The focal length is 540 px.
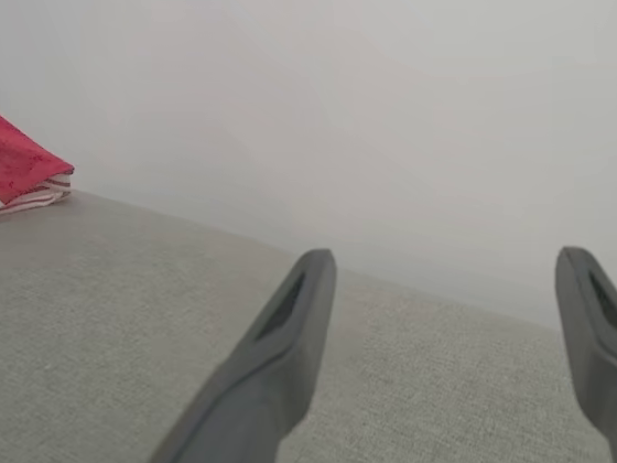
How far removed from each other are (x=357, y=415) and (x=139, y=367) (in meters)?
0.119

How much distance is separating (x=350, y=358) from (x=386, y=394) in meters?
0.035

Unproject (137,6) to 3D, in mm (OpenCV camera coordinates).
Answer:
(-176, -235, 598)

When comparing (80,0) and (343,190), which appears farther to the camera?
(80,0)

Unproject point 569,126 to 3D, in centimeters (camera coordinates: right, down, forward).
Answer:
(21.0, -8.4, 41.2)

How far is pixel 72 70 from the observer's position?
2.254 feet

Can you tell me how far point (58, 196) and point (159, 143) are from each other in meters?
0.148

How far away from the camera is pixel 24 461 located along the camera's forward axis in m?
0.271

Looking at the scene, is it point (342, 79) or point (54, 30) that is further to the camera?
point (54, 30)

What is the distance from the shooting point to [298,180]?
57.2 cm

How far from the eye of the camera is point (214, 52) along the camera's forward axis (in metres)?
0.567

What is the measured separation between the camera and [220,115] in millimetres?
592

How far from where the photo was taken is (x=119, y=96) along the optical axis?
660mm

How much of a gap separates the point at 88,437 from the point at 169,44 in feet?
1.397

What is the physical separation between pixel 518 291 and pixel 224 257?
26.0cm

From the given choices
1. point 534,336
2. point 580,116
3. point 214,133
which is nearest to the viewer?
point 534,336

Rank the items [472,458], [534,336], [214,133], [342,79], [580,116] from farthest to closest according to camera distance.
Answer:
[214,133], [342,79], [580,116], [534,336], [472,458]

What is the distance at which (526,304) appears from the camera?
490 millimetres

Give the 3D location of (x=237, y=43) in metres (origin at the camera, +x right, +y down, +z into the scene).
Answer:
(-0.069, -0.184, 0.548)

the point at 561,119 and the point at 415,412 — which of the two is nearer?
the point at 415,412

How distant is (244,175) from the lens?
60.6 cm

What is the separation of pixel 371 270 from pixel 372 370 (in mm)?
250

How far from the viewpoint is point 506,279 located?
1.611 ft
